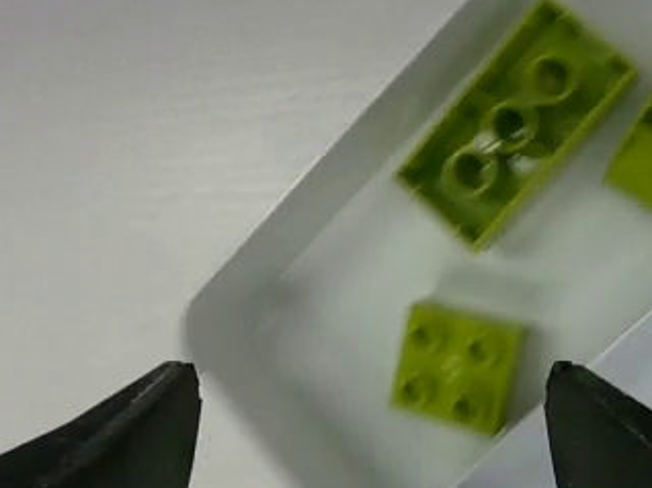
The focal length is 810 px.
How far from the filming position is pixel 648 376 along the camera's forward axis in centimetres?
21.4

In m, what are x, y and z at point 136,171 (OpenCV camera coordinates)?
(-0.066, -0.025, 0.289)

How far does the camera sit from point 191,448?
0.486 feet

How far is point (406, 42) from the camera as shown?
247 millimetres

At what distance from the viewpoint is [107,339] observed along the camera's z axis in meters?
0.29

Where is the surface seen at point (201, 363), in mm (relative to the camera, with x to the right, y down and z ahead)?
(-37, 36, 242)

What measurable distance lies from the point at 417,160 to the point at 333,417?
88 millimetres

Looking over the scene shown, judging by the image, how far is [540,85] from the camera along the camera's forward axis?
208 mm

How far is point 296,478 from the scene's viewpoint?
0.25 m

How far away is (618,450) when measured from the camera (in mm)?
101

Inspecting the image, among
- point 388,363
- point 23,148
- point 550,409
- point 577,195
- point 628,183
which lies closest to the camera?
point 550,409

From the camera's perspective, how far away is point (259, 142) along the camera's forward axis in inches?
10.58

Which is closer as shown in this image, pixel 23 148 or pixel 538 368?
pixel 538 368

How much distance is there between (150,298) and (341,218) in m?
0.08

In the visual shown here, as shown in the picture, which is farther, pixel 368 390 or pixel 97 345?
pixel 97 345

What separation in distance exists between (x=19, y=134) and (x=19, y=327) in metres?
0.07

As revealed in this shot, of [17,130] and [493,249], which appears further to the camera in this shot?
[17,130]

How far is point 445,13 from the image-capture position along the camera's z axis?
242mm

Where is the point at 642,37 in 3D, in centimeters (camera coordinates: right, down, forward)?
(8.6, -5.6, 21.6)

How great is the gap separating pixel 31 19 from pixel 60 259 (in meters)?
0.09

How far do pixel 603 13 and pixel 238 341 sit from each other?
0.15 meters

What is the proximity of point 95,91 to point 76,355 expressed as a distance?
9.7 centimetres

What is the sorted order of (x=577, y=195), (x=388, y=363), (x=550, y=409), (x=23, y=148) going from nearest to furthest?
1. (x=550, y=409)
2. (x=577, y=195)
3. (x=388, y=363)
4. (x=23, y=148)
